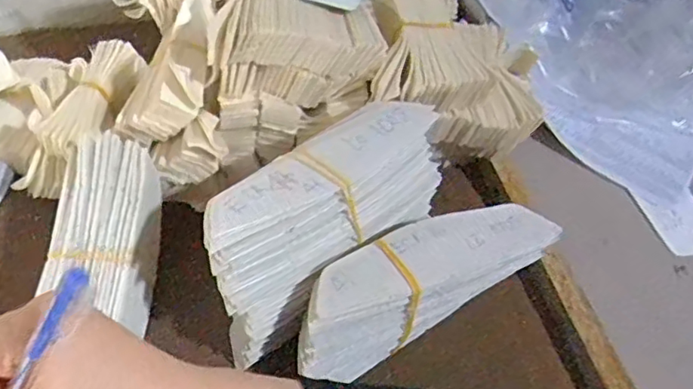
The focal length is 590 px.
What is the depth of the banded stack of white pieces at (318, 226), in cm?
43.5
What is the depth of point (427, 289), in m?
0.396
